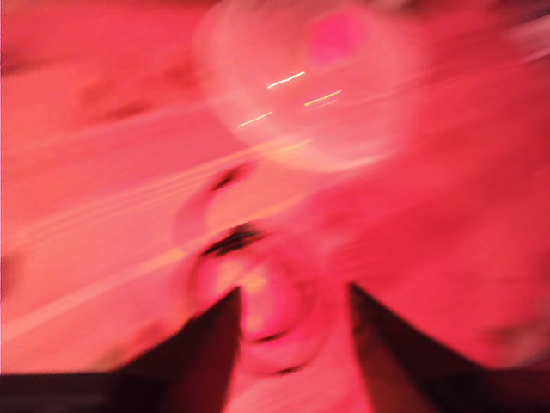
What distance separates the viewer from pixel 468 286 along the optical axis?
1.043 ft

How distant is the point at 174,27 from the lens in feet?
0.988

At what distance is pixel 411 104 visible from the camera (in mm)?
360

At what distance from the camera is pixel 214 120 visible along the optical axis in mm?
286

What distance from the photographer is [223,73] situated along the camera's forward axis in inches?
11.85

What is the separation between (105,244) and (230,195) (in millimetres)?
85

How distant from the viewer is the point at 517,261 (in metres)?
0.347

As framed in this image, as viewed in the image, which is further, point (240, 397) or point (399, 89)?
point (399, 89)

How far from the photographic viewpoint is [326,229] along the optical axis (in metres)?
0.289

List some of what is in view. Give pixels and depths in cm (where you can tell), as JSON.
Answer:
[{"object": "wire", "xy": [245, 293]}, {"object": "dome", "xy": [318, 77], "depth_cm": 32.8}]

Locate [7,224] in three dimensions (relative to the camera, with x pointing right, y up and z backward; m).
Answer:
(-0.156, -0.005, -0.220)

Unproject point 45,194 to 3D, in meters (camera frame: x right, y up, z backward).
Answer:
(-0.141, 0.012, -0.231)

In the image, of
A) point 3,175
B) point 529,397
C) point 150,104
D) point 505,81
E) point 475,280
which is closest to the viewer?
point 529,397

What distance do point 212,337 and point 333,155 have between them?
23.5cm

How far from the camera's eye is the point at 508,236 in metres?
0.352

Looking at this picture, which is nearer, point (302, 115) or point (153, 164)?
point (153, 164)

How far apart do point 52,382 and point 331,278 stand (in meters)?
0.232

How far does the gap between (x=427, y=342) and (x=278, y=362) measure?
17.5cm
